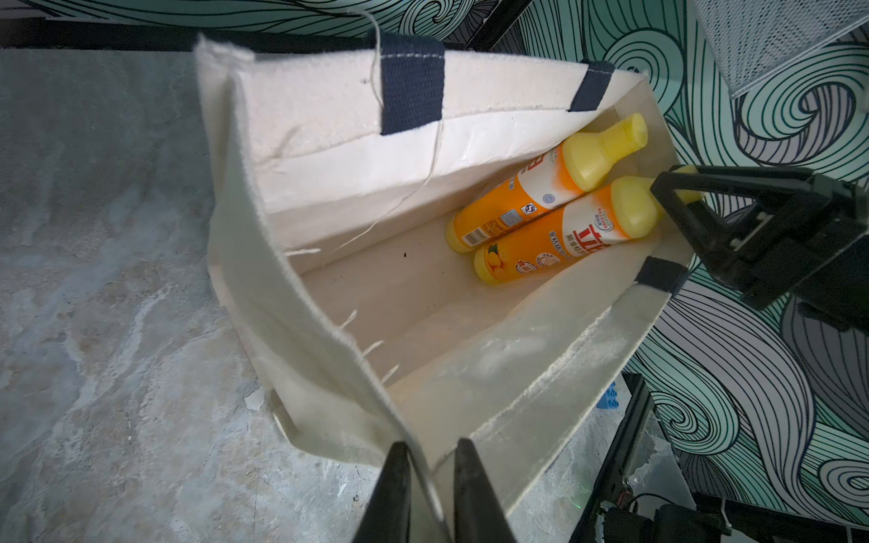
Could you work out how far sideways the hand has to go to line up with the bottle at pixel [571, 168]?
12.9 cm to the right

gripper cam: up or down to line up with the bottle at pixel [571, 168]?
up

how far in front of the tool tip is the bottle at pixel [571, 168], along the approach
22.3 cm

